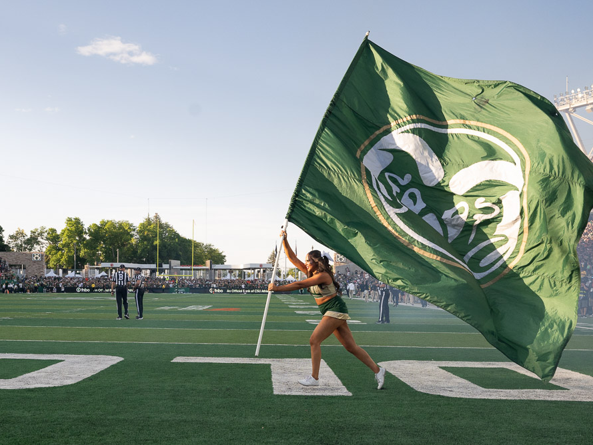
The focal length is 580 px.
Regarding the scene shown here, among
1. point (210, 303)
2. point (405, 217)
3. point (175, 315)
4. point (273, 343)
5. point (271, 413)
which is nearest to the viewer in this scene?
point (271, 413)

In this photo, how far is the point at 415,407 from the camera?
5719 mm

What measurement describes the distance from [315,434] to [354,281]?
2003 inches

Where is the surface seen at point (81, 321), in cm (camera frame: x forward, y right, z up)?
(1711, -633, -291)

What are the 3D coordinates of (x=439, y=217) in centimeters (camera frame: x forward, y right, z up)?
(639, 159, 6)

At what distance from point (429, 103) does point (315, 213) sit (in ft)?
5.98

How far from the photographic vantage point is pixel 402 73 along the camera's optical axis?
263 inches

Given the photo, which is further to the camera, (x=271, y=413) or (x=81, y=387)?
(x=81, y=387)

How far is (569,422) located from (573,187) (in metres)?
2.41

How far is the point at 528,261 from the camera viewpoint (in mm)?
6042

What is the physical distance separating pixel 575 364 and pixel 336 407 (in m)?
5.57

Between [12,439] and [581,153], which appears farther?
[581,153]

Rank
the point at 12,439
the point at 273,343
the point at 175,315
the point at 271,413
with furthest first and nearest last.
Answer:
1. the point at 175,315
2. the point at 273,343
3. the point at 271,413
4. the point at 12,439

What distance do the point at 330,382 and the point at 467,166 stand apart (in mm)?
3057

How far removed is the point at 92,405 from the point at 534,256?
4.70 meters

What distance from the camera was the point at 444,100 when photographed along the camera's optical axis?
659 centimetres

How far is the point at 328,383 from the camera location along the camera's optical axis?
23.0ft

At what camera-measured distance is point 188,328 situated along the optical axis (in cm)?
1510

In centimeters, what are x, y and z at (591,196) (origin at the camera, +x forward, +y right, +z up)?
(613, 317, 28)

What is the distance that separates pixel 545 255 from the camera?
6004 mm

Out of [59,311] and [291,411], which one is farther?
[59,311]

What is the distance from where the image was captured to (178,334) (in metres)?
13.3

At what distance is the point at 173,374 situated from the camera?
24.5 feet
